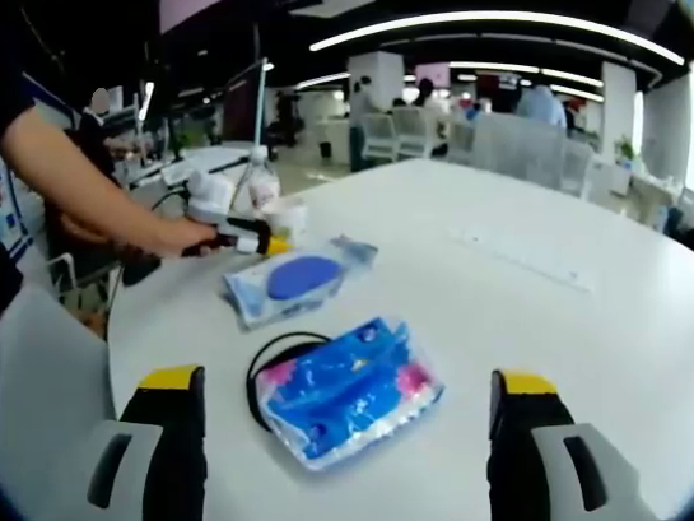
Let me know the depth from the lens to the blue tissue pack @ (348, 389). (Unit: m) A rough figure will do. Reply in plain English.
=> The blue tissue pack @ (348, 389) sits about 0.2 m away.
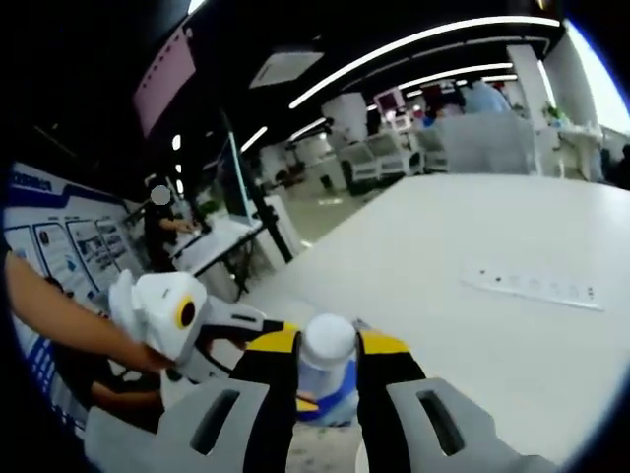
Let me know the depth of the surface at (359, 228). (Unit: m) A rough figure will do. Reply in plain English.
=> The surface at (359, 228) sits about 0.6 m away.
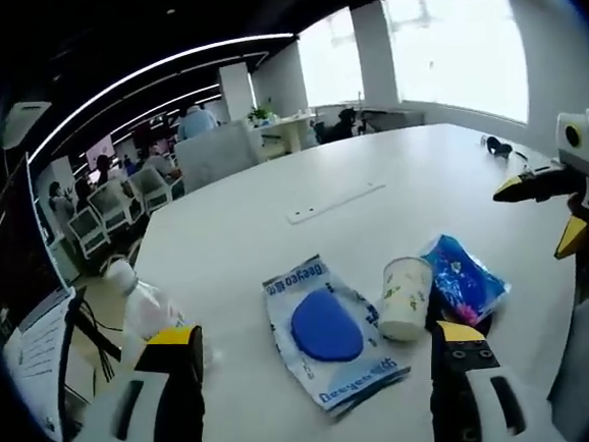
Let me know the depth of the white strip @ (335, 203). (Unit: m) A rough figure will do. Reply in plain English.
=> The white strip @ (335, 203) sits about 0.5 m away.
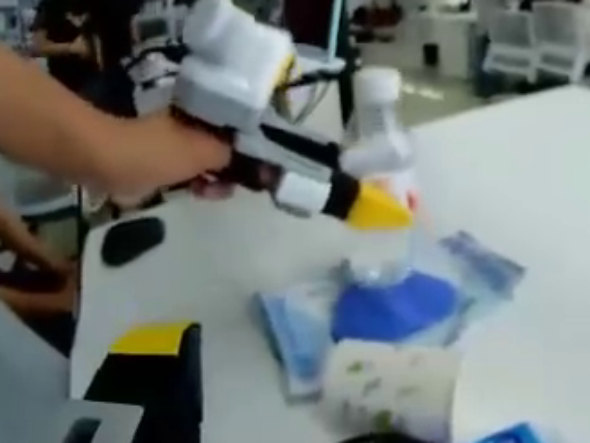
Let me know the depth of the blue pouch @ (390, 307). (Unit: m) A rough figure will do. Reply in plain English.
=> The blue pouch @ (390, 307) sits about 0.3 m away.
